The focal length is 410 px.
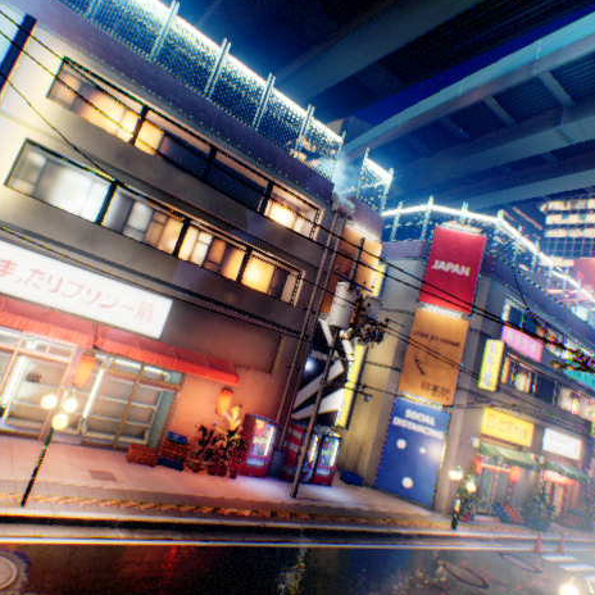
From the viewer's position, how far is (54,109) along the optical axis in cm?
1185

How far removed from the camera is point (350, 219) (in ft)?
62.2

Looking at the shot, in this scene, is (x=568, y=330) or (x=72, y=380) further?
(x=568, y=330)

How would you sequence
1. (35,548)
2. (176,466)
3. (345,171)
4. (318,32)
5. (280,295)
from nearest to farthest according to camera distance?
(35,548), (176,466), (280,295), (318,32), (345,171)

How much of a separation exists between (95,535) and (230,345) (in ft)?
27.2

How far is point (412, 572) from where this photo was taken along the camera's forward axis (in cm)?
1255

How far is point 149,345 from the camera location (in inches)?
537

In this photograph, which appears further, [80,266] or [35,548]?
[80,266]

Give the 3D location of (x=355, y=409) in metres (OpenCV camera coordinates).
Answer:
(3.01, 5.86, 22.36)

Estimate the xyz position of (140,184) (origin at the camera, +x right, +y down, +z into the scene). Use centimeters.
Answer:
(-540, -390, 1353)

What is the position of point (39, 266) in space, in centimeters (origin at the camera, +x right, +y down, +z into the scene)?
(-792, -98, 1209)

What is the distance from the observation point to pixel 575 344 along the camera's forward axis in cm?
2950

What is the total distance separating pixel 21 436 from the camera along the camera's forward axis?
12.1m

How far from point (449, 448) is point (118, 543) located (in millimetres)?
16224

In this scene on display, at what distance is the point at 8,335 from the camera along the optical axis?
1265 cm

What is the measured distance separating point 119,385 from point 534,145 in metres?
29.3

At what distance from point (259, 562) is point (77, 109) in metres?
14.5

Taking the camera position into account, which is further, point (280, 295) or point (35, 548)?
point (280, 295)

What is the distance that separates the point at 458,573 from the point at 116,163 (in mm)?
17035

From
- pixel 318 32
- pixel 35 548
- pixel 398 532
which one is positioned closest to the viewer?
pixel 35 548

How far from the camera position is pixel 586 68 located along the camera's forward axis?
23110mm

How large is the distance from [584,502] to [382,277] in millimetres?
22238

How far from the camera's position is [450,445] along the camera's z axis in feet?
67.5
